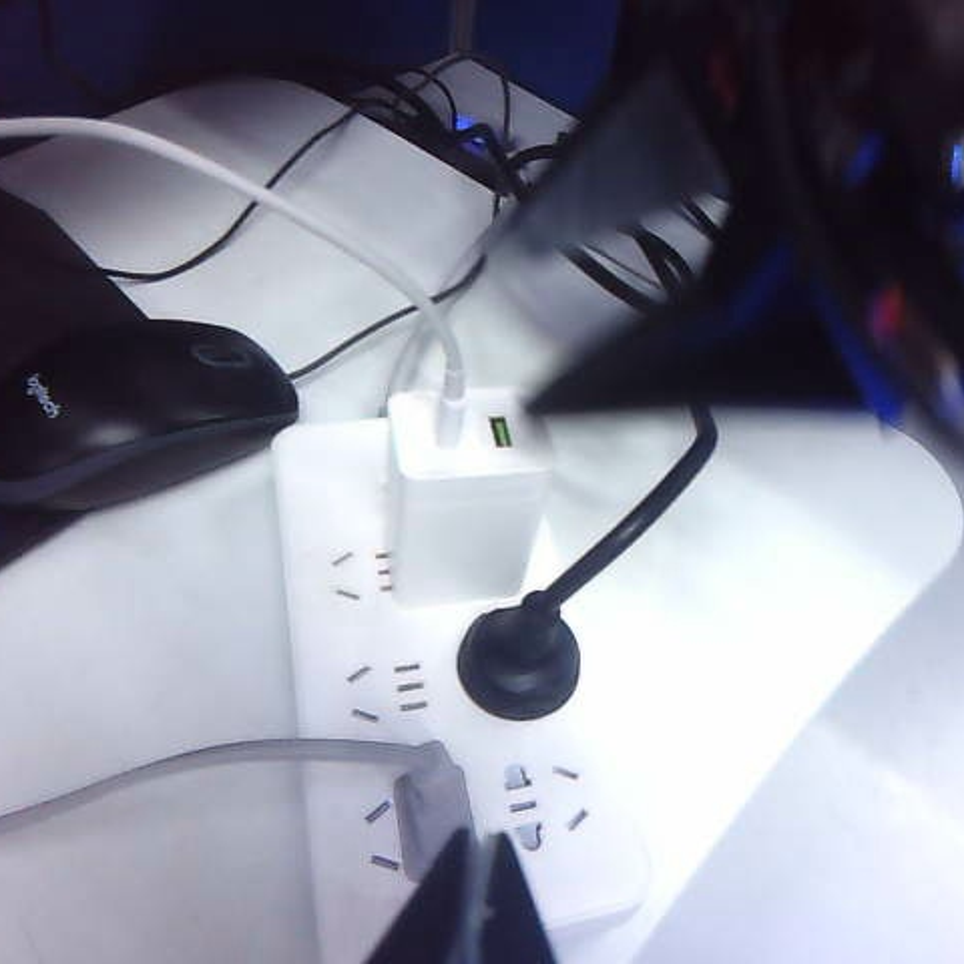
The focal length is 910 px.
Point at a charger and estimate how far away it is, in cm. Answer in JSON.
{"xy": [464, 503], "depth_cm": 25.8}
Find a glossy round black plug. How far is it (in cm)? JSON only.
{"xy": [519, 653], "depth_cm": 27.2}
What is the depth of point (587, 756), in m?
0.275
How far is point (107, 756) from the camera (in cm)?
28.0
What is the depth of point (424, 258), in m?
0.455
